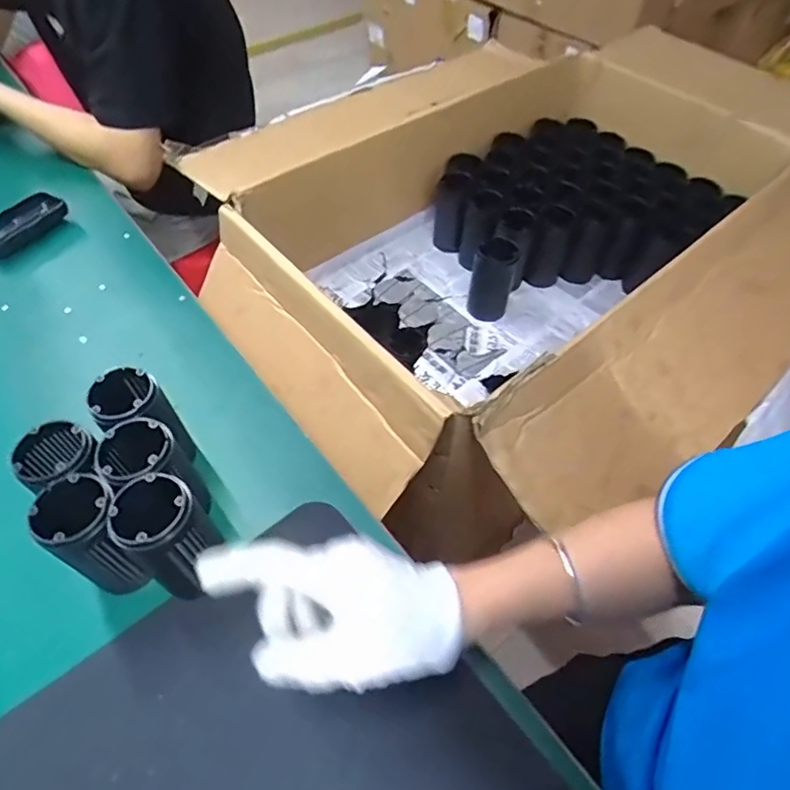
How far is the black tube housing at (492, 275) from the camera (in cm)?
72.7
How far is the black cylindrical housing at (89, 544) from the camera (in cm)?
40.2
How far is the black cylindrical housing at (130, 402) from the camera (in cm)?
46.0
